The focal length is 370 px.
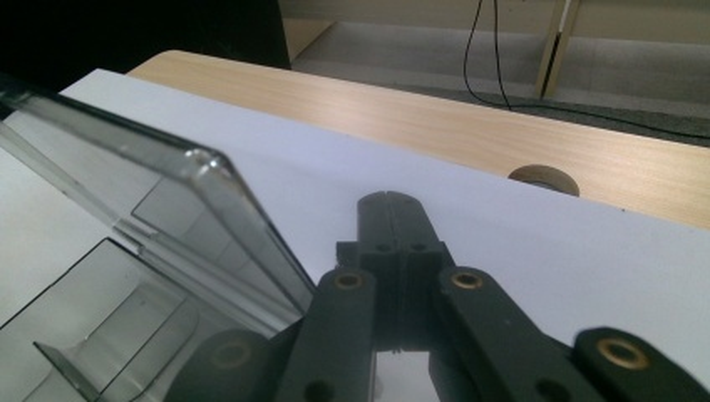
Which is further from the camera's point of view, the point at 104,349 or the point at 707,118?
the point at 707,118

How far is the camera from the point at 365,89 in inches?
15.31

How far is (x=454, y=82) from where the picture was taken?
140.1 cm

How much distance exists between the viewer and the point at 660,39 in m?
1.10

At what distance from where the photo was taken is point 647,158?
0.901ft

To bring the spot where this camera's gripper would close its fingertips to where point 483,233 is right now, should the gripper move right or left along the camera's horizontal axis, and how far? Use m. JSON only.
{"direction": "right", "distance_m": 0.071}

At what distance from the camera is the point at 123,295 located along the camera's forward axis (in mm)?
233

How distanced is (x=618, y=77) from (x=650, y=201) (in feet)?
4.70

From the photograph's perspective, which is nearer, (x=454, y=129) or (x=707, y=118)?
(x=454, y=129)

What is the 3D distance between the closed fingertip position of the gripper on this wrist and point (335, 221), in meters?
0.14

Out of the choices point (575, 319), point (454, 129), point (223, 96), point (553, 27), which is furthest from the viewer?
point (553, 27)

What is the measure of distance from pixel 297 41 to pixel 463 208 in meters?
1.61

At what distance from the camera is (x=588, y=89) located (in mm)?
1348

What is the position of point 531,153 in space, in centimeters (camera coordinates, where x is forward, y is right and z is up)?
(29.5, 14.4, 3.8)

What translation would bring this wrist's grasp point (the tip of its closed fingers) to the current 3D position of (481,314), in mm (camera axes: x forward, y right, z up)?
(-51, 13, -13)

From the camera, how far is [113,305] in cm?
22.9

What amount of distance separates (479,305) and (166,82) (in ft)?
1.67

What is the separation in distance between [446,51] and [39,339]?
62.08 inches

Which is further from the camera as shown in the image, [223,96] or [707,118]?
[707,118]

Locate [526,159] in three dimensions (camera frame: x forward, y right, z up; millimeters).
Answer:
(291, 138, 32)

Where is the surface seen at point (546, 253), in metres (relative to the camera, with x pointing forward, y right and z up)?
(0.210, 0.111, -0.031)

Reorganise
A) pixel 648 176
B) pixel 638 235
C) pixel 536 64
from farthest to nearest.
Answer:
pixel 536 64, pixel 648 176, pixel 638 235

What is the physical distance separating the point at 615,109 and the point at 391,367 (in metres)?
1.50

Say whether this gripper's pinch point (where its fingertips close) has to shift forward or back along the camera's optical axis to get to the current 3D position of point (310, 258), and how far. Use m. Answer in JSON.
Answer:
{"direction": "forward", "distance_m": 0.119}

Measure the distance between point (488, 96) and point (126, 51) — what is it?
1.17 meters

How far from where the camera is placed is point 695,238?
0.20 meters

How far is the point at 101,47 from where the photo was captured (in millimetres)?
788
